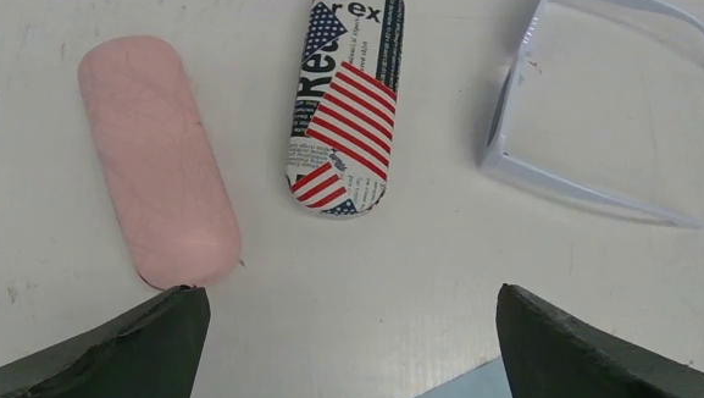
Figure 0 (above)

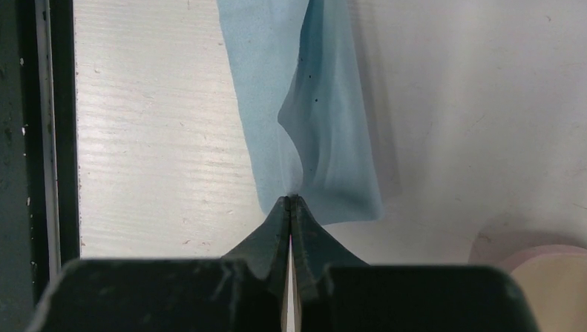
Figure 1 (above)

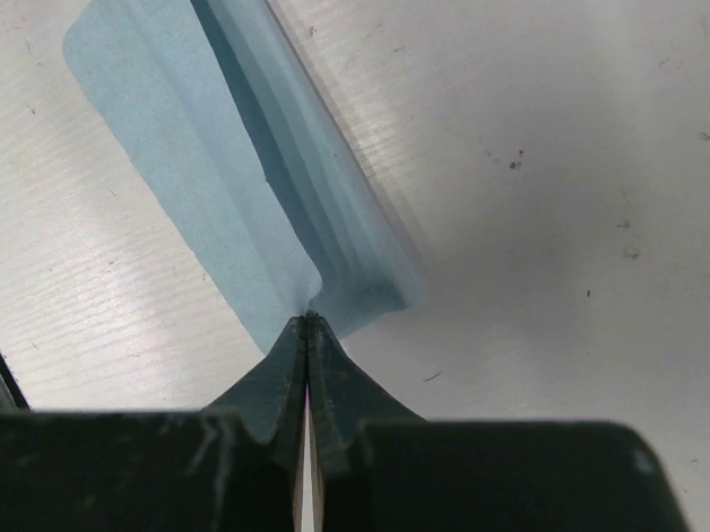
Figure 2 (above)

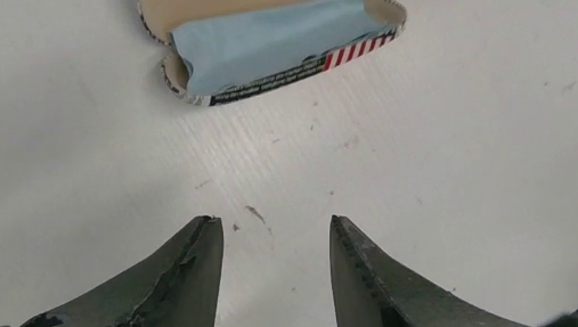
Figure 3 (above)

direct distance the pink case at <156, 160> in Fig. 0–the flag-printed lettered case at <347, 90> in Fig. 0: 0.118 m
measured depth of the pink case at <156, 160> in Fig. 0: 0.308 m
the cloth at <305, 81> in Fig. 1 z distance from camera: 0.155 m
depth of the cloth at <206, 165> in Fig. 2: 0.160 m
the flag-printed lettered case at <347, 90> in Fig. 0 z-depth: 0.319 m
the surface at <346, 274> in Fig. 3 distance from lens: 0.111 m
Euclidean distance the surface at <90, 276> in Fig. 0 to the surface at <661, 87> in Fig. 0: 0.398 m
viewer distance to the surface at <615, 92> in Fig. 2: 0.138 m
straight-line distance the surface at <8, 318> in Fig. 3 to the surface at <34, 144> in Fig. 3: 0.103 m
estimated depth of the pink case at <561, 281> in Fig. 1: 0.160 m
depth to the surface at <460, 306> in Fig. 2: 0.158 m
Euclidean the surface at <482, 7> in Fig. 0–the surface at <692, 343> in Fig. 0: 0.261 m
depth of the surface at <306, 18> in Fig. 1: 0.148 m
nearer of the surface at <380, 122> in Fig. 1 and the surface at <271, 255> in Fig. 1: the surface at <271, 255> in Fig. 1
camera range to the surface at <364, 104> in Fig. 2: 0.148 m
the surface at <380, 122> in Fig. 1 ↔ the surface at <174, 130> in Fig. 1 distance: 0.109 m
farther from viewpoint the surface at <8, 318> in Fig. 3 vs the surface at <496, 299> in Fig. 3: the surface at <496, 299> in Fig. 3
